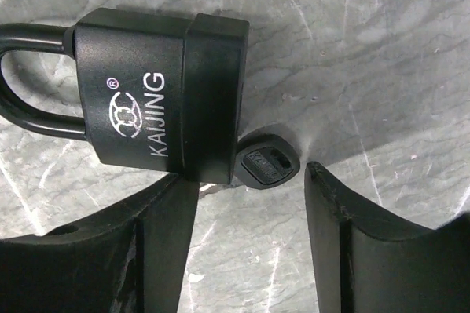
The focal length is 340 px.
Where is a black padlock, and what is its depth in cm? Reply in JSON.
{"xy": [160, 63], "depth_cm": 9.6}
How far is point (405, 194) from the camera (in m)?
0.17
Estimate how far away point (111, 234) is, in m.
0.07
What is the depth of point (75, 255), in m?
0.05
